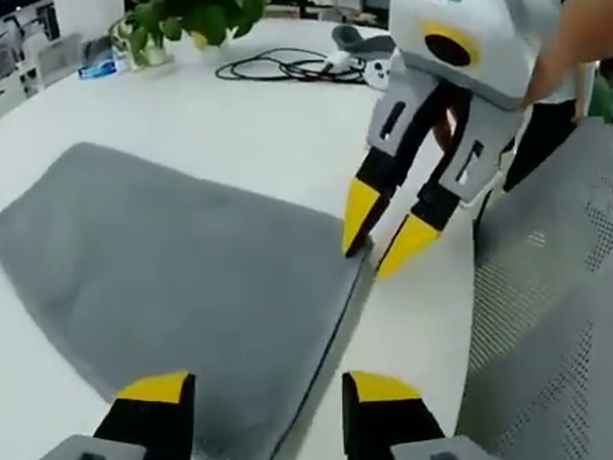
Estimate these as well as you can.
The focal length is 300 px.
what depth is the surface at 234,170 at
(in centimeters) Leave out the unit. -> 28.8
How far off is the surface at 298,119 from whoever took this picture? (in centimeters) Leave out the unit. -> 37.8
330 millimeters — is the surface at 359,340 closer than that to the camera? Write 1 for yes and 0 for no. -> 1
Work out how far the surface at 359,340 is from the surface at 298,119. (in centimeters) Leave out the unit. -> 29.9
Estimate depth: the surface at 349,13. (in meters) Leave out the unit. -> 4.948
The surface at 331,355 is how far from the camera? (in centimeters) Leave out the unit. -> 16.7
